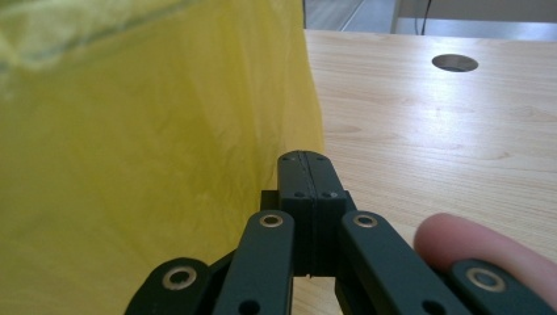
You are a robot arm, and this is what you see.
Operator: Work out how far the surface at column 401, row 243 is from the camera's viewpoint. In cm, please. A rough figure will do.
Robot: The surface at column 401, row 243 sits about 6 cm away.
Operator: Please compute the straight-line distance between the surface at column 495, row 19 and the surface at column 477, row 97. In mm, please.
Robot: Looks like 1333 mm.
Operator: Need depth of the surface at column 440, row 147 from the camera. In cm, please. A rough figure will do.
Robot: Looks like 24 cm.
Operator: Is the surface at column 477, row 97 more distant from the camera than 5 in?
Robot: yes
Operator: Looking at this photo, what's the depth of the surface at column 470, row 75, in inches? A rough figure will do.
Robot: Depth: 13 in.
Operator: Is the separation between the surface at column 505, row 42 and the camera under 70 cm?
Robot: yes
